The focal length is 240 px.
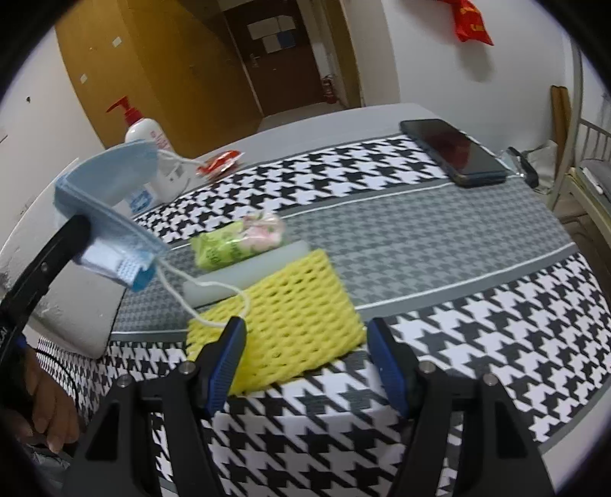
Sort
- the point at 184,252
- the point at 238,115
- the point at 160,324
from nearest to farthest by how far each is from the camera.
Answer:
the point at 160,324 < the point at 184,252 < the point at 238,115

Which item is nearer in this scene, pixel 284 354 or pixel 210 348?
pixel 210 348

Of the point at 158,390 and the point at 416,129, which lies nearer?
the point at 158,390

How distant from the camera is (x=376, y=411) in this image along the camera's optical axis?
101 mm

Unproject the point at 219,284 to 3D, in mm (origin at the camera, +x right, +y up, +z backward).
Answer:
(-65, -18, -167)

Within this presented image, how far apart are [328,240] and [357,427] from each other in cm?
13.6

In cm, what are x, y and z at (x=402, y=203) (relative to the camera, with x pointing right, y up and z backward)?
(8.5, 5.0, -19.0)

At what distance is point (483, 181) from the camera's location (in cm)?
17.5

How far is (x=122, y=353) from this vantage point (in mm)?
166

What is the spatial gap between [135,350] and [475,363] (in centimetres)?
26.7

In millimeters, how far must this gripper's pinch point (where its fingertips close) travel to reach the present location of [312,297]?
18

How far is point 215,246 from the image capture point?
16.7 centimetres

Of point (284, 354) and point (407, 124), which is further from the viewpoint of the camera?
point (407, 124)

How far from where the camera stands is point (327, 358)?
12.2 cm

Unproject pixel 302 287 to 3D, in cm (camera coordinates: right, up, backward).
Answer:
(-0.2, -1.7, -14.5)

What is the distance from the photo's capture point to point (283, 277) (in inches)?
5.99

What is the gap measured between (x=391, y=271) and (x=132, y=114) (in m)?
0.394

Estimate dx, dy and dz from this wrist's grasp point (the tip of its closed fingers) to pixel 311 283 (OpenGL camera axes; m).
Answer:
(0.002, 0.022, -0.016)

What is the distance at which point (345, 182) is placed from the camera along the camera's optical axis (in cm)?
22.9

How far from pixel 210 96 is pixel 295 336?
2.233 meters

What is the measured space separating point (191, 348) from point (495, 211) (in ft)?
0.897

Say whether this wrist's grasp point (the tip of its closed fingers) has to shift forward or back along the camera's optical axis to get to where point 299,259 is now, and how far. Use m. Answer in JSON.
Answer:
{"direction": "forward", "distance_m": 0.031}

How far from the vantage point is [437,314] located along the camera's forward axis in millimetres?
125

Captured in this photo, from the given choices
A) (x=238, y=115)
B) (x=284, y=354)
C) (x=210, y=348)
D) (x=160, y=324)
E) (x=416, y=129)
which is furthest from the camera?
(x=238, y=115)

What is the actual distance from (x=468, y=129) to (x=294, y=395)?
1564mm

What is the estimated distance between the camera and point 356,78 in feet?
6.278

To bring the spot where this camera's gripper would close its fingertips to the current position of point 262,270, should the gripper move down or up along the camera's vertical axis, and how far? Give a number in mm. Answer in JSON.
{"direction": "up", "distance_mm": 29}
